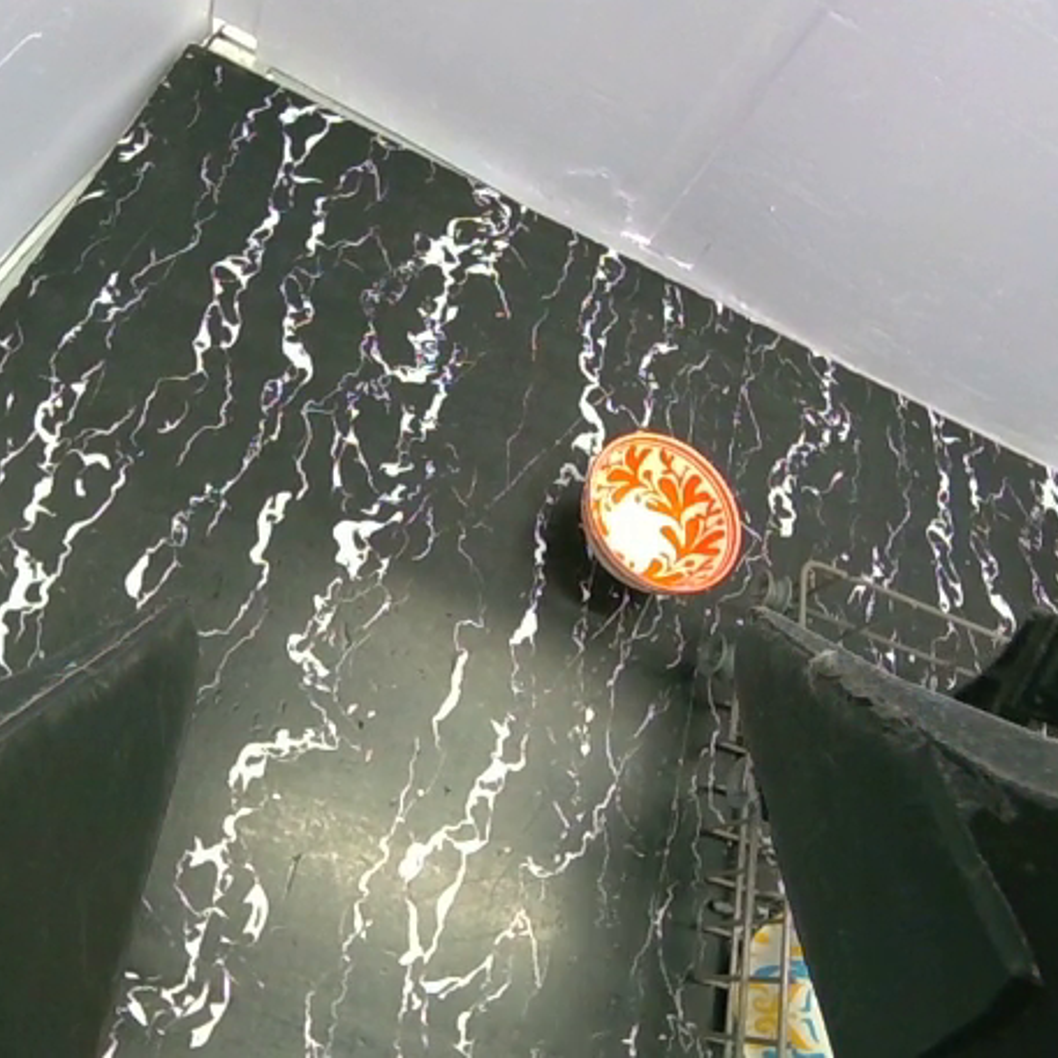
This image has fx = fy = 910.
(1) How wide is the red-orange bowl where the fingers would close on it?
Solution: 0.115 m
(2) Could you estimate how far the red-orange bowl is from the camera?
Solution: 0.641 m
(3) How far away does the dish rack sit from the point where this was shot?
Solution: 0.511 m
